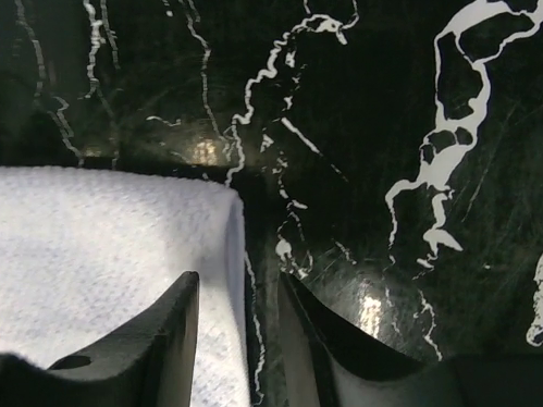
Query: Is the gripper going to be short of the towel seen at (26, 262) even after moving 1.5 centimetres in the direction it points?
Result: Yes.
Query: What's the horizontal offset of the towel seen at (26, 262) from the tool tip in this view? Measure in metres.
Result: left 0.096
